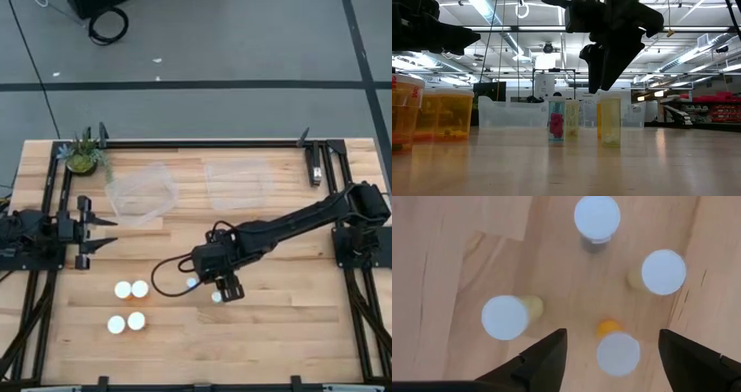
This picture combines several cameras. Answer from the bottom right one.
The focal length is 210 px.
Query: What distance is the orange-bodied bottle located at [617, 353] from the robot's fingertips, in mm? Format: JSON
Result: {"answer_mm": 19}
